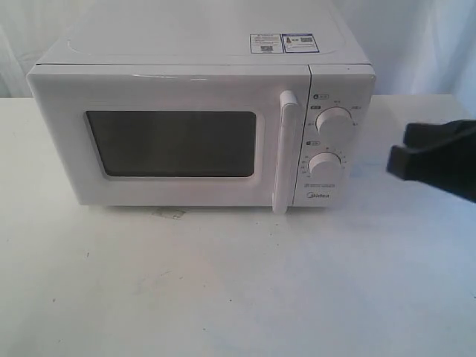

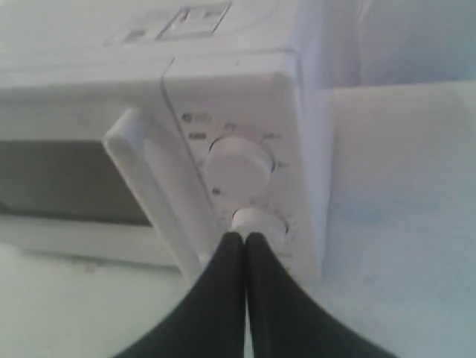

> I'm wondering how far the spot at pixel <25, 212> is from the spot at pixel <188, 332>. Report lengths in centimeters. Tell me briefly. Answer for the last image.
roughly 44.8 cm
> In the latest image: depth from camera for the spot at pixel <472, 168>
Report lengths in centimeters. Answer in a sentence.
The depth is 46.1 cm.
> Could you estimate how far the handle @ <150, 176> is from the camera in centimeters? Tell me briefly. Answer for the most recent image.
About 25.0 cm.
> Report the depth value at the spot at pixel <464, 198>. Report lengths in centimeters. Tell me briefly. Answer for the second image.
Maybe 42.8 cm.
